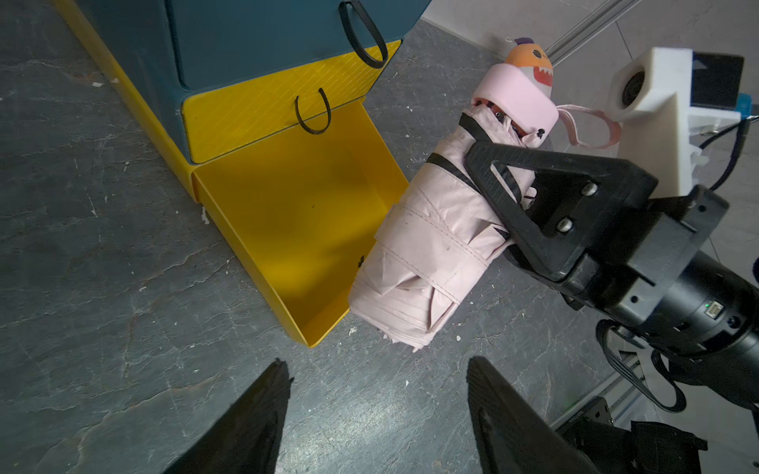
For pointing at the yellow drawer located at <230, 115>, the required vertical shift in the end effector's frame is up.
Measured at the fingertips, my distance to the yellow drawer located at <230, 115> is 0.163 m.
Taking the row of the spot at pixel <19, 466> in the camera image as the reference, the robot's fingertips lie above it.
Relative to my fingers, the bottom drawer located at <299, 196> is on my left.
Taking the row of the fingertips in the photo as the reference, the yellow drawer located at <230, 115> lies above it.
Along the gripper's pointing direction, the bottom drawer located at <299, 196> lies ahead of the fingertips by 0.218 m.
